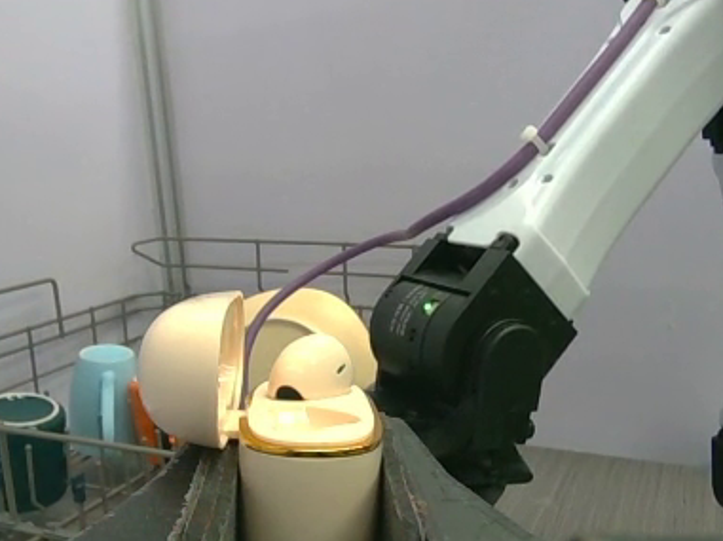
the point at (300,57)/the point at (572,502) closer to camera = point at (572,502)
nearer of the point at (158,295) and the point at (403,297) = point at (403,297)
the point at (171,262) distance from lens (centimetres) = 105.2
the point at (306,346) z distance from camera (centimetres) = 13.4
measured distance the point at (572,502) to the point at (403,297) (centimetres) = 45.5
